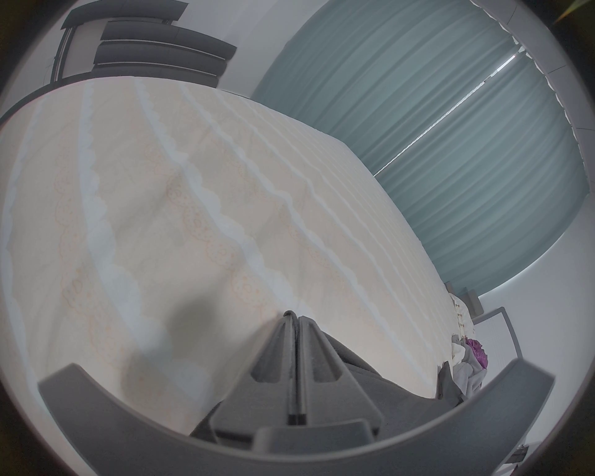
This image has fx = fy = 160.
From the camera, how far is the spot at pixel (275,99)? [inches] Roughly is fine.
57in
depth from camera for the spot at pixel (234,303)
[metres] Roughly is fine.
0.09m
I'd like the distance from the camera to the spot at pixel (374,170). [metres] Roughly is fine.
1.24m
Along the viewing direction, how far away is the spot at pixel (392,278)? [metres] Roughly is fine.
0.26m
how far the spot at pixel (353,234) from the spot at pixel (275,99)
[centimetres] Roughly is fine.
199cm
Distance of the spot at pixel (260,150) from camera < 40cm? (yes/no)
Yes
